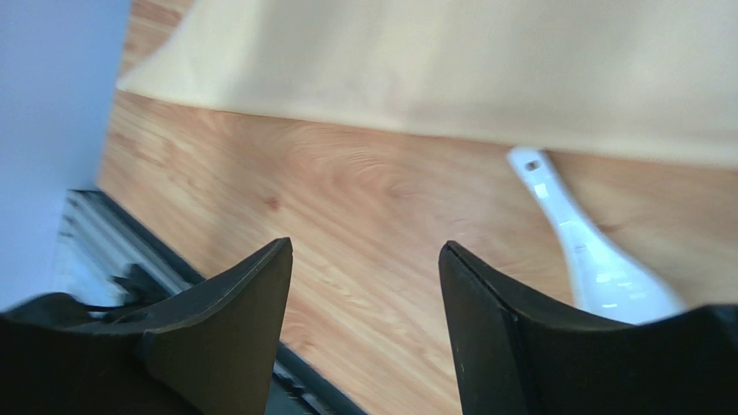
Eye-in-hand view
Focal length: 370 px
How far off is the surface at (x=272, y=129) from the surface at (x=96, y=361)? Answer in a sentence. In the real scene, the surface at (x=96, y=361) and the surface at (x=272, y=129) are separated by 323 mm, point to point.
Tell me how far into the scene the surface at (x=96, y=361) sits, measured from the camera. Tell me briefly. The depth of the surface at (x=96, y=361) is 48 mm.
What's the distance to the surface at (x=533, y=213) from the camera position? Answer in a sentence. In this image, the depth of the surface at (x=533, y=213) is roughly 233 mm.
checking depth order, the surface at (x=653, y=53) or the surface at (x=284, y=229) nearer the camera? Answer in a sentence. When the surface at (x=653, y=53) and the surface at (x=284, y=229) are compared by distance to the camera, the closer is the surface at (x=653, y=53).
